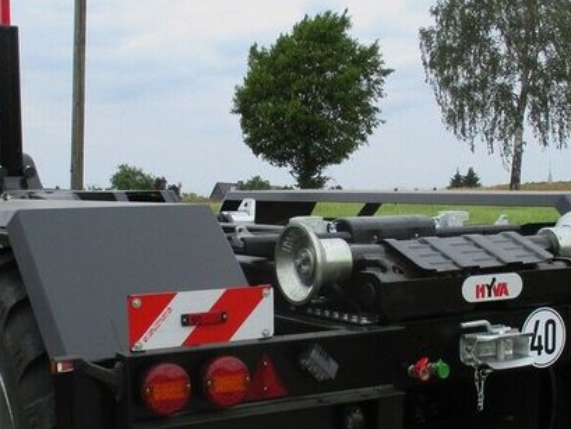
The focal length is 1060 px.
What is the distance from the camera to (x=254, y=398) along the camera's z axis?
8.47 feet

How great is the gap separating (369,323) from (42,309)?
0.86 meters

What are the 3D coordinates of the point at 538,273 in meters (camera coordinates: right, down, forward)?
(0.73, 0.17, 3.06)

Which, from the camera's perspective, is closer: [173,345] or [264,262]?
[173,345]

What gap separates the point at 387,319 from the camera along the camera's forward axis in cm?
280

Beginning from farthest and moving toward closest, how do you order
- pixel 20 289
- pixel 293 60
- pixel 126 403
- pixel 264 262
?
pixel 293 60 > pixel 264 262 > pixel 20 289 > pixel 126 403

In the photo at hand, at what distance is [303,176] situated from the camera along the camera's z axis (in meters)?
38.2

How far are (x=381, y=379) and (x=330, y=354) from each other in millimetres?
195

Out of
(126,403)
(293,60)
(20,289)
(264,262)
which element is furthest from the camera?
(293,60)

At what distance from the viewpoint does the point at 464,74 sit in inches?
1956

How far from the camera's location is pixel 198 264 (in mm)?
2760

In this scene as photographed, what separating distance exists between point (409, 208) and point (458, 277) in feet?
11.4

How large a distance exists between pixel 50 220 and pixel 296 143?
40307 millimetres

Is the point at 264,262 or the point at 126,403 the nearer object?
the point at 126,403

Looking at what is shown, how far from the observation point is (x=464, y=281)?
2.88 m

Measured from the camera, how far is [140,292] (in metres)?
2.65

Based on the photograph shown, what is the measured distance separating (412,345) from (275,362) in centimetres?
42

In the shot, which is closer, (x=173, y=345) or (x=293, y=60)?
(x=173, y=345)

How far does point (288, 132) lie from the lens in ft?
142

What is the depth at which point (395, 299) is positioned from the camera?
9.11 feet

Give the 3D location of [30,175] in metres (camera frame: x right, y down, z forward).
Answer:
(-2.00, -0.30, 8.35)

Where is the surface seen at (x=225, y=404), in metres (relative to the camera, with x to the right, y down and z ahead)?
(-0.14, 0.45, 2.50)

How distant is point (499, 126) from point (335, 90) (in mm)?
9878
